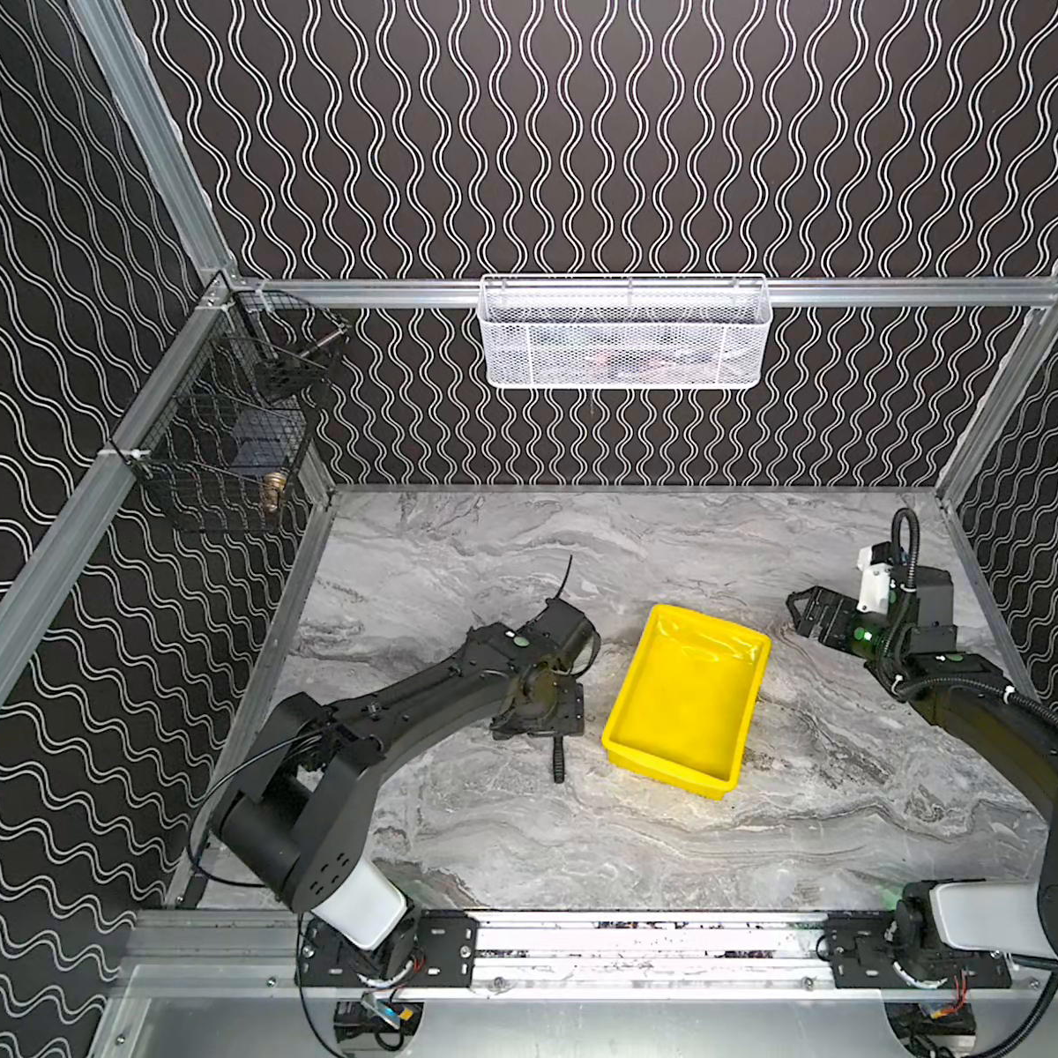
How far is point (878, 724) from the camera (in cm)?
94.1
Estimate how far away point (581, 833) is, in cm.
84.8
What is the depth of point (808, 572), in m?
1.119
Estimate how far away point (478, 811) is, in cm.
86.7
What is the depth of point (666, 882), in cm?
81.3
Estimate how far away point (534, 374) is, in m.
0.920
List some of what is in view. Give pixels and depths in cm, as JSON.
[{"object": "aluminium corner post", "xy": [1049, 325], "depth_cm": 97.2}]
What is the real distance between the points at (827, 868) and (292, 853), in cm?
64.7
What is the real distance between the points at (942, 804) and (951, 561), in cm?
43.9
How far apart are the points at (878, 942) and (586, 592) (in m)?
0.611
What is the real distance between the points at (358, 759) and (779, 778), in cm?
62.3
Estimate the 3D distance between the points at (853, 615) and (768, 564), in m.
0.326
